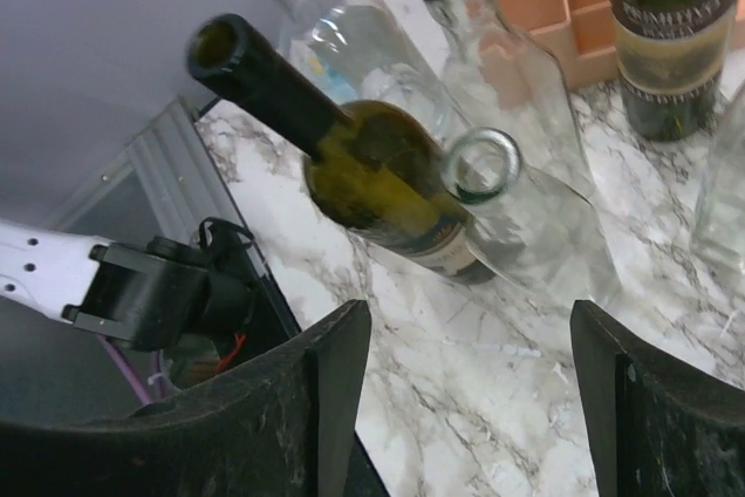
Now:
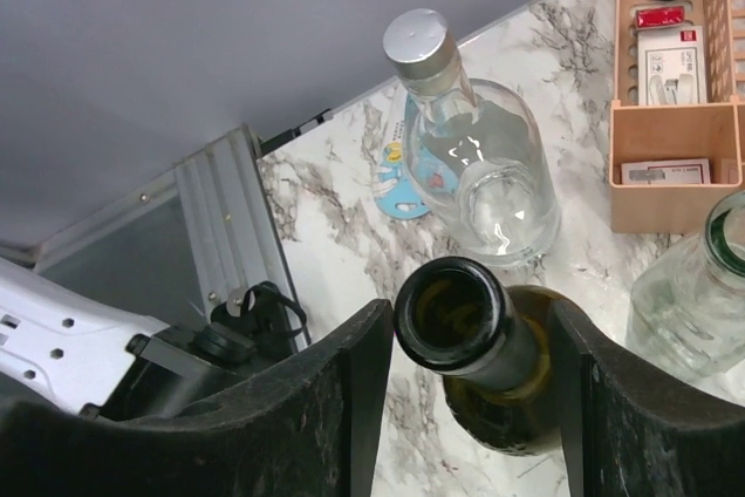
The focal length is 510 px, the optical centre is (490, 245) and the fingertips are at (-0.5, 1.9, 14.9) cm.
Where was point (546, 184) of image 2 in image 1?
[431, 79]
